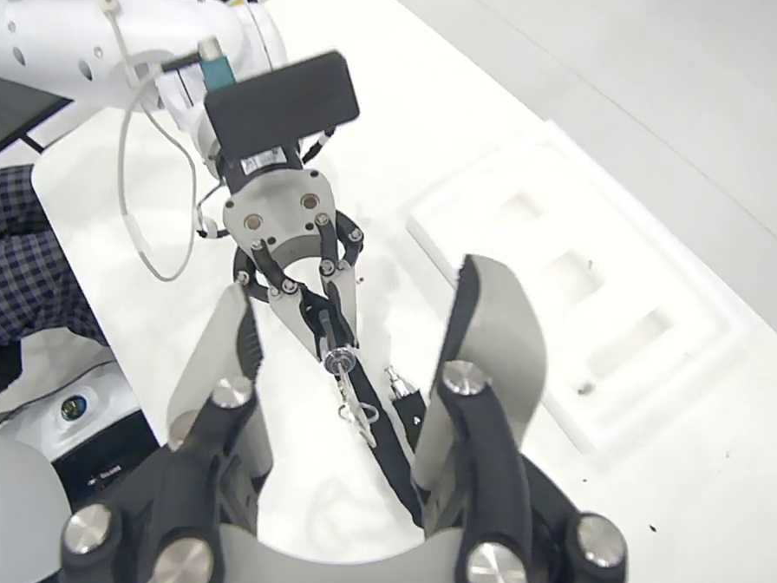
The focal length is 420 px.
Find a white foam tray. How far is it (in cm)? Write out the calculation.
Position in the image: (640, 324)
Opposite edges: (488, 156), (684, 408)
Span in the image = √((684 - 488)² + (408 - 156)²) = 319 px
True span ≈ 33.5 cm
Depth = focal length × true span / span in the image = 420 × 33.5 / 319 = 44.1 cm
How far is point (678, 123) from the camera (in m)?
1.195
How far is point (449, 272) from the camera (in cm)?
44.9
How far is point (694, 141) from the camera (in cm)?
117.0
